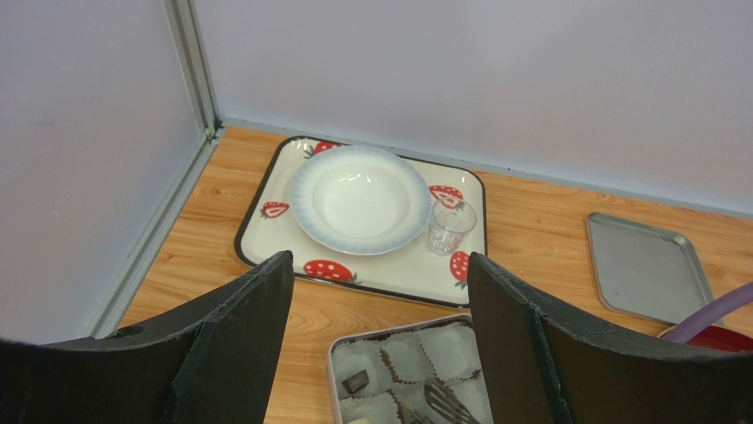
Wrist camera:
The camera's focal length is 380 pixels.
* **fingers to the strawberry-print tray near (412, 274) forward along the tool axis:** 0.202 metres
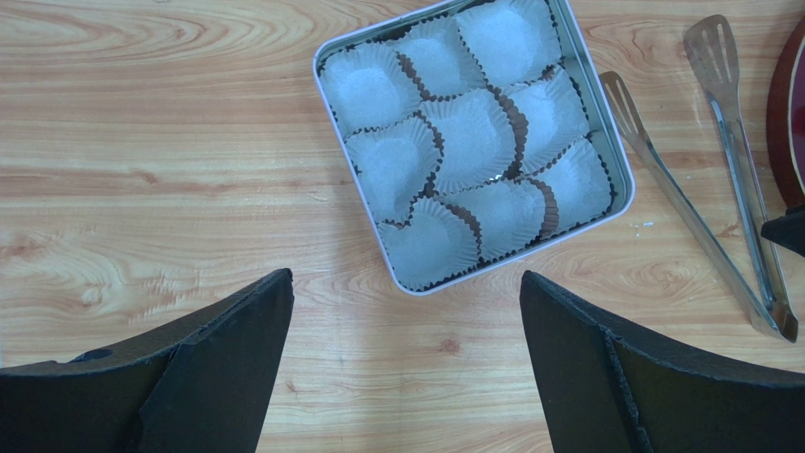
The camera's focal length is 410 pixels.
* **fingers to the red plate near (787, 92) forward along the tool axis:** 0.220 metres
